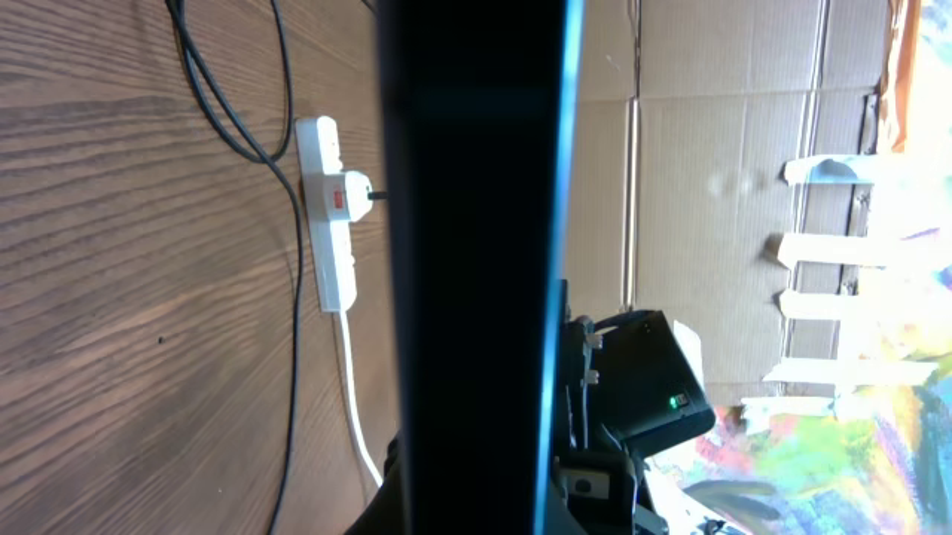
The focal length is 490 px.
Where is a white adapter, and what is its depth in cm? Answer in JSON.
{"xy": [338, 202], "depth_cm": 48.1}
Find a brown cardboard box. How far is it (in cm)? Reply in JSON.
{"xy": [762, 67], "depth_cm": 80.8}
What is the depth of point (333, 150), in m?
0.51
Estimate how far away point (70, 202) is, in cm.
22.6
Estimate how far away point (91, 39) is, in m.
0.24
